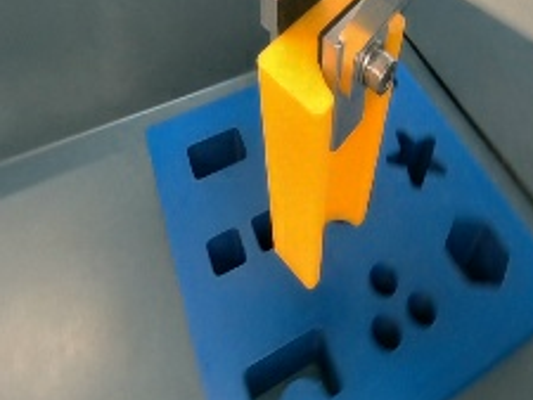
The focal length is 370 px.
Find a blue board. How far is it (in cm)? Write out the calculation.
Location: (441, 282)
Edge pixels: (185, 309), (523, 229)
Size in the image = √((523 − 185)² + (309 − 229)²) = 347 px
True size ≈ 23.3 cm
Distance from the camera = focal length × true size / size in the image = 370 × 23.3 / 347 = 24.8 cm
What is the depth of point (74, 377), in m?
0.256
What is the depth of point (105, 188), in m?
0.334
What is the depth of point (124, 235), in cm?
31.1
